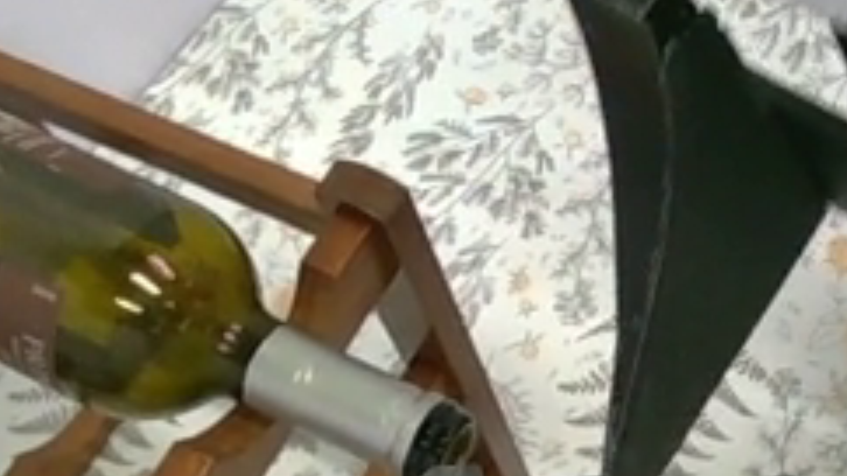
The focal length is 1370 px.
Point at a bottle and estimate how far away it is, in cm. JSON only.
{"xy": [54, 260], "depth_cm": 41.2}
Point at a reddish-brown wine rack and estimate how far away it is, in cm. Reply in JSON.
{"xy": [365, 267], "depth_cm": 45.3}
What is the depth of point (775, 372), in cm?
69.9
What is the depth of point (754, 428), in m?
0.69
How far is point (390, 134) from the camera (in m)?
0.79
